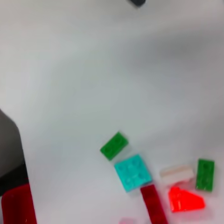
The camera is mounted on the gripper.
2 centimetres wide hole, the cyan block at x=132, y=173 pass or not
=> No
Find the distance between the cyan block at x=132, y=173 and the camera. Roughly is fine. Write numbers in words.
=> Thirty-one centimetres
